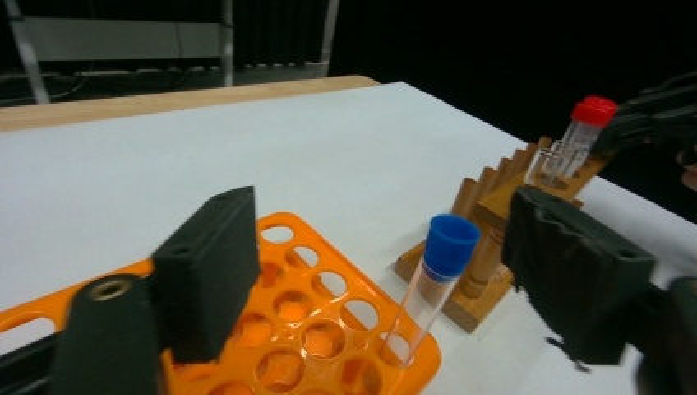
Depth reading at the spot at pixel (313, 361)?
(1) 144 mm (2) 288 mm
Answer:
(1)
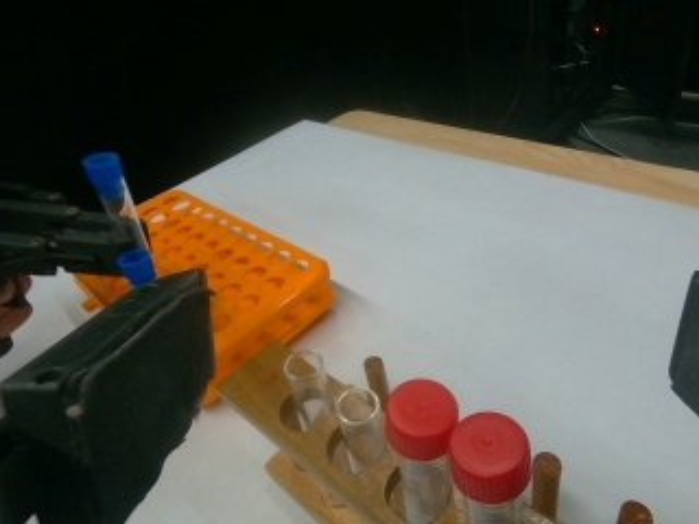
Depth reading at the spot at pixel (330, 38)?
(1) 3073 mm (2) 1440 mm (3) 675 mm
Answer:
(2)
